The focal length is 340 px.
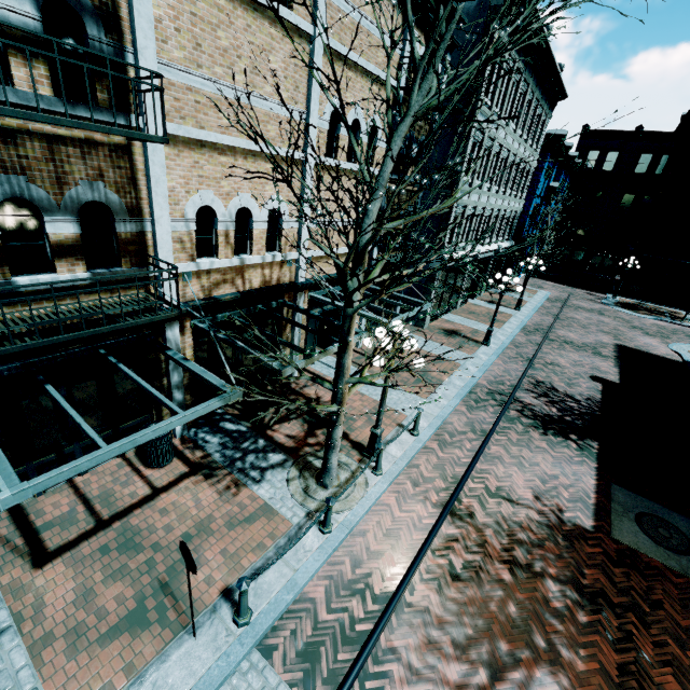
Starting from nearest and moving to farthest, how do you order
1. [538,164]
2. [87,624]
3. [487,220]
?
[87,624] < [487,220] < [538,164]

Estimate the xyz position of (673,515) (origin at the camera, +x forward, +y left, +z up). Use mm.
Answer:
(8445, -8036, -4183)

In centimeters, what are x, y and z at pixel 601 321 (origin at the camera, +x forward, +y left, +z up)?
(2369, -1758, 159)

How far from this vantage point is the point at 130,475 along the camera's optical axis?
738cm

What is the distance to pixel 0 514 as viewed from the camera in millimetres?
6273

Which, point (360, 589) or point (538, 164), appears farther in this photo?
point (538, 164)

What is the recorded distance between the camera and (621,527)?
7918 mm

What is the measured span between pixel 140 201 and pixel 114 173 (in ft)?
1.83

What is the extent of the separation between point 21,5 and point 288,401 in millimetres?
6277

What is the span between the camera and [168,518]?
662cm

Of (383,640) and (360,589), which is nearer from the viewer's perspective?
(383,640)

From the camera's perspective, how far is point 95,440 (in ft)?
14.2

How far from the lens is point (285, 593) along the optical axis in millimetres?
5648

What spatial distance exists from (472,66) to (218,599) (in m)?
8.70

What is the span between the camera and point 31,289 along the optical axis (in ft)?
17.5

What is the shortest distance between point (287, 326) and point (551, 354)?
1368cm

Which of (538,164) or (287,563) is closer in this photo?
(287,563)

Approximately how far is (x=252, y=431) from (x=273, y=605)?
4.25 meters

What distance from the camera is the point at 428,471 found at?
28.8 feet

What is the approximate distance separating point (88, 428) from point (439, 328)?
1603 centimetres

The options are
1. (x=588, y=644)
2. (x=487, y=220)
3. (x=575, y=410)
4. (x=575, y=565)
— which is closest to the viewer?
(x=588, y=644)

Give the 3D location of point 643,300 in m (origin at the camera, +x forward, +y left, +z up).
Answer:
(31.03, -26.81, 4.02)

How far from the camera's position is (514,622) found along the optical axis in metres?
5.83
